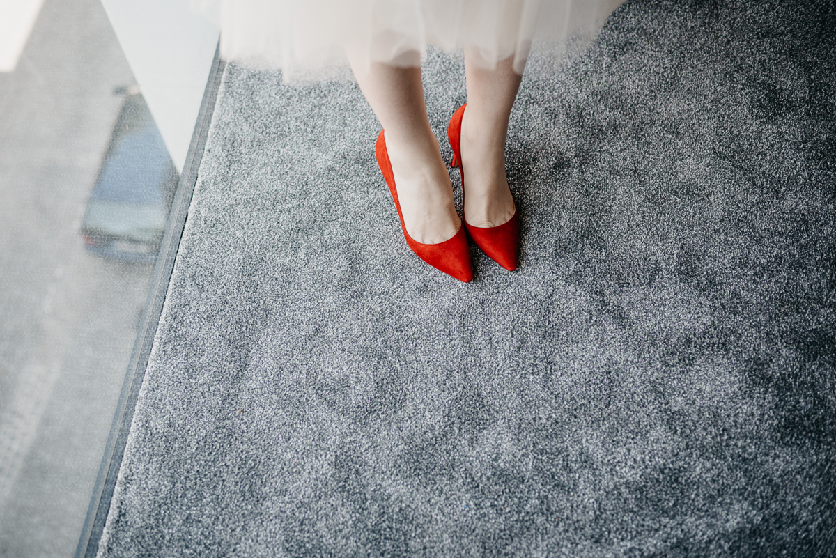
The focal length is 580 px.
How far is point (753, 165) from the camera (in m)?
0.772
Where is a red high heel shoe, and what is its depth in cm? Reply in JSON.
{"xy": [485, 236], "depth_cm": 71.6}
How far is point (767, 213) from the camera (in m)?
0.741
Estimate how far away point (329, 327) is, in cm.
71.4
